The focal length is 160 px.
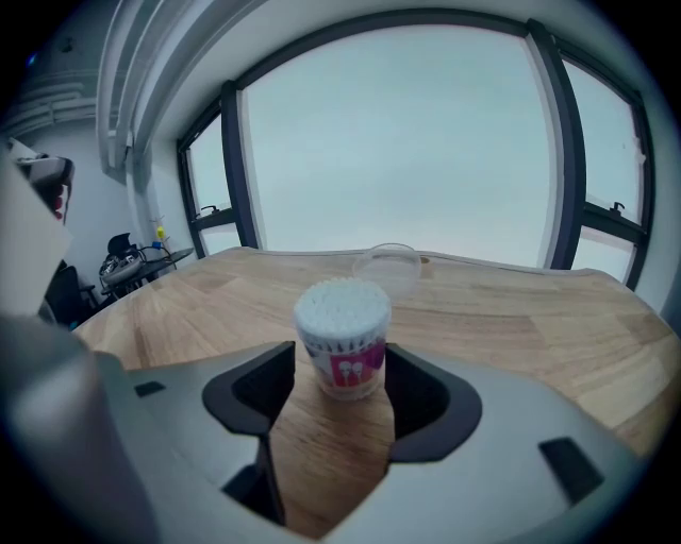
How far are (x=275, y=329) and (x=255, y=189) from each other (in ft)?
3.365

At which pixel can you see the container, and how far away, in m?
(343, 335), 0.066 m

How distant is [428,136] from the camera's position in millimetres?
479

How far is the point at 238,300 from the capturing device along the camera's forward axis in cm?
24.1

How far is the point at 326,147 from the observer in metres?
0.651

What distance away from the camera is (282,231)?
3.117 feet

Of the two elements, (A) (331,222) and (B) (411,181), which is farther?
(A) (331,222)

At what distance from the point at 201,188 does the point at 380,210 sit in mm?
1552

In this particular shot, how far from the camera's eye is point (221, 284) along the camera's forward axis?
0.991 feet

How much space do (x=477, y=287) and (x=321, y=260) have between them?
1.011 ft

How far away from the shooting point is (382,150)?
0.573m

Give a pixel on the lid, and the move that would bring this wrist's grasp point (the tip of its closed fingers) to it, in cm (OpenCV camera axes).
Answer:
[389,266], offset (11.0, -5.5, 20.1)

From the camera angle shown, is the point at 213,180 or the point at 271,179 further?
the point at 213,180

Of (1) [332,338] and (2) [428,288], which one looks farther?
(2) [428,288]

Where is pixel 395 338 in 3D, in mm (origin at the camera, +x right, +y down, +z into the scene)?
(58, 73, 150)

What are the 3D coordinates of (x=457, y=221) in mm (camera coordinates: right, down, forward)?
(496, -190, 565)

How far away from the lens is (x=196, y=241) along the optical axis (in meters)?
1.322

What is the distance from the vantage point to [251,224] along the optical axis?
0.966m

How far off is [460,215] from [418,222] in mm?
179
